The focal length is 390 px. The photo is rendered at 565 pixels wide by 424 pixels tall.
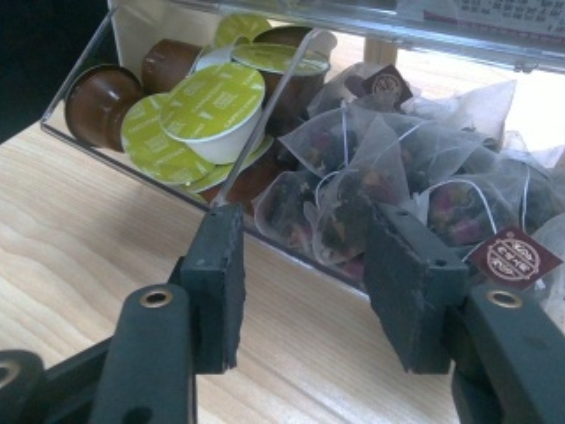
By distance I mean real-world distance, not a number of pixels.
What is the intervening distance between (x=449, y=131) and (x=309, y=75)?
0.072 m

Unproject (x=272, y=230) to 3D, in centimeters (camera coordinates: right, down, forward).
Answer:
(-0.5, 0.9, 18.5)

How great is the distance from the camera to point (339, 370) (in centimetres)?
18.6

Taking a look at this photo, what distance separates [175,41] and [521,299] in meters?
0.233

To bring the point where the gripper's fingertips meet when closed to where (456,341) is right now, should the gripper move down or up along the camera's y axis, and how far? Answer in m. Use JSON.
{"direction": "down", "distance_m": 0.018}

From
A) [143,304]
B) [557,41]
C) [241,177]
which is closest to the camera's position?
[143,304]

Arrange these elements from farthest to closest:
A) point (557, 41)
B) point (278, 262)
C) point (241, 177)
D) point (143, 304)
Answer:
point (278, 262) > point (241, 177) > point (557, 41) > point (143, 304)

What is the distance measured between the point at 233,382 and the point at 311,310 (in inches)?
2.13

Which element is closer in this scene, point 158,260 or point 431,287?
point 431,287

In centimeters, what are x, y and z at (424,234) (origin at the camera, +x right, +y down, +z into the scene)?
(3.2, 0.5, 8.7)

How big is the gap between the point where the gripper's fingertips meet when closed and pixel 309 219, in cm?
4.9

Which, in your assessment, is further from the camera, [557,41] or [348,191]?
[348,191]

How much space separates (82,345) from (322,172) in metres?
0.157

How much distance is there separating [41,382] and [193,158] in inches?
5.79

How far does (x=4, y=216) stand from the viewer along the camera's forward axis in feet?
0.904

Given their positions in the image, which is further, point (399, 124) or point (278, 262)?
point (278, 262)

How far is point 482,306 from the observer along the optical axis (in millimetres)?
67

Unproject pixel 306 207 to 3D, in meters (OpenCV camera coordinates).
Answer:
(0.010, -0.002, 0.163)

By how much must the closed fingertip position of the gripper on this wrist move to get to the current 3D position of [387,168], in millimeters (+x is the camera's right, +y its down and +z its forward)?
(36, -24, 44)

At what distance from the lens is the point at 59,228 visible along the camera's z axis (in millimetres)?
263

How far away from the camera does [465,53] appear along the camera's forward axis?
128mm

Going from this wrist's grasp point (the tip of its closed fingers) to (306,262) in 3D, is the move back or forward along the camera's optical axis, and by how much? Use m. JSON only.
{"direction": "forward", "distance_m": 0.024}

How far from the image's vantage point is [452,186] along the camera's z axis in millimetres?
149

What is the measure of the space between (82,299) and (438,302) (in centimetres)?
21.3

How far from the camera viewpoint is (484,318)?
2.53 inches

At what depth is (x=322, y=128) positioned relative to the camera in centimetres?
17.8

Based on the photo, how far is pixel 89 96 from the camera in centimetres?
21.2
